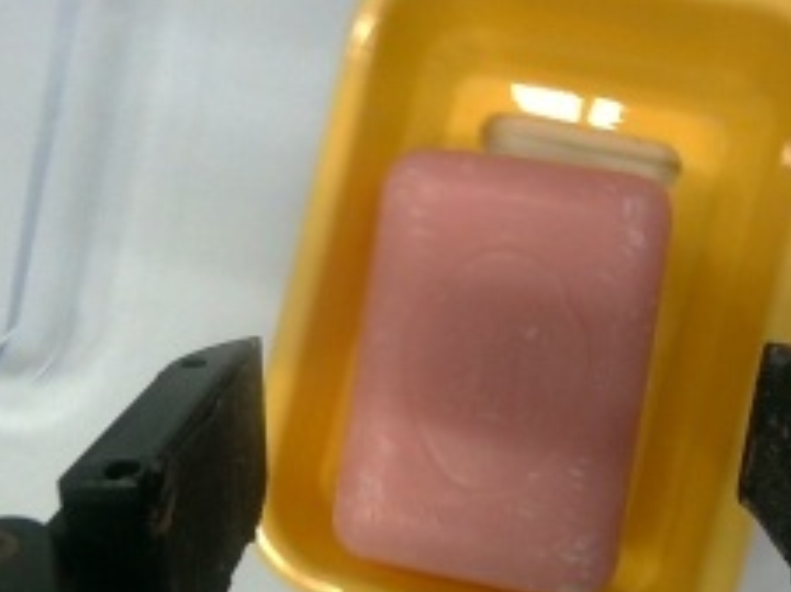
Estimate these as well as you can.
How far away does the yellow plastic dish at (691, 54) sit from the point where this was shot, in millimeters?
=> 145 mm.
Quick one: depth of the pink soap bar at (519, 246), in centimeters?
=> 13.2 cm.
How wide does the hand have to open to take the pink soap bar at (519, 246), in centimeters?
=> 5.0 cm.
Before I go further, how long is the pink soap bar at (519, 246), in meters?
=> 0.075 m.
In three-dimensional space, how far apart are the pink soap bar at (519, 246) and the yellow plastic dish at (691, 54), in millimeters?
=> 53 mm.
